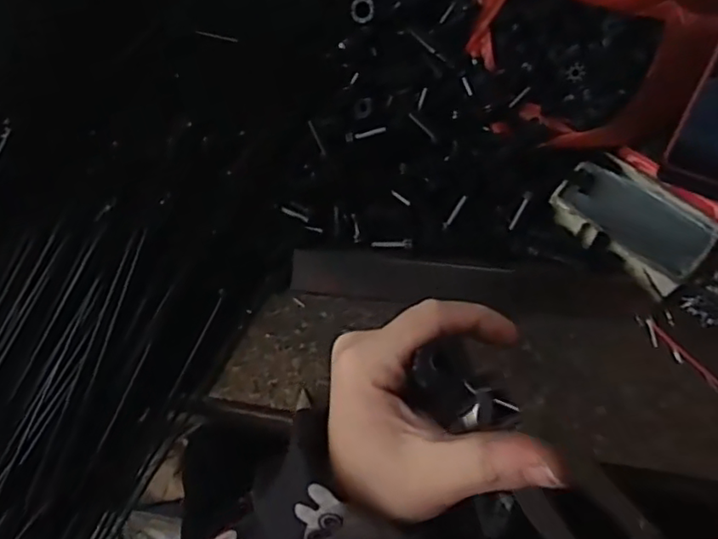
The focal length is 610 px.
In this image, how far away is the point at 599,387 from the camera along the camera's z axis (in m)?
0.52

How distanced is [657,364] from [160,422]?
406 mm

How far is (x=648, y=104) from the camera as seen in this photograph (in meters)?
0.57

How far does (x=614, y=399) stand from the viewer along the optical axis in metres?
0.52

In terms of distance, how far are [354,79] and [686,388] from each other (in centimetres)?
38.8

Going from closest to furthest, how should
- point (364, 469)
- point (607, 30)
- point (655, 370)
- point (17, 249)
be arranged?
point (364, 469) → point (17, 249) → point (655, 370) → point (607, 30)

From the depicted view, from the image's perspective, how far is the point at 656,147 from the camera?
22.55 inches

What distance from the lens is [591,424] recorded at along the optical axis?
0.51m

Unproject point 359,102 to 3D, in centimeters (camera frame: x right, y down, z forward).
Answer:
(0.0, -16.1, 57.2)

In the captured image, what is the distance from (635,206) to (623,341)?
12.6 cm

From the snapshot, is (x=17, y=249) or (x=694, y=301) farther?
(x=694, y=301)

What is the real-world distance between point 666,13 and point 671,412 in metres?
0.35

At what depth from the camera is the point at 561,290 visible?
55.2cm

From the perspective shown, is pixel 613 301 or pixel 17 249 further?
pixel 613 301

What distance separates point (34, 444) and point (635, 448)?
435 mm

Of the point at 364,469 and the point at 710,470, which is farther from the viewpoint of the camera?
the point at 710,470

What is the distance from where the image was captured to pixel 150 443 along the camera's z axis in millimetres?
478

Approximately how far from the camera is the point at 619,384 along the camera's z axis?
1.718 feet

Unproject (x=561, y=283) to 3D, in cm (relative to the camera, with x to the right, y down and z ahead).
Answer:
(17.6, 1.0, 55.3)

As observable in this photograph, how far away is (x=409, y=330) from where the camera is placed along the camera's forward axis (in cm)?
25.4

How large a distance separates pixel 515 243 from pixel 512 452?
36.5 cm

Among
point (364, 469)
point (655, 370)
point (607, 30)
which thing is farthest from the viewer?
point (607, 30)

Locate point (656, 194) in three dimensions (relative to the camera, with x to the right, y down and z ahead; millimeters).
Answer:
(271, -72, 575)
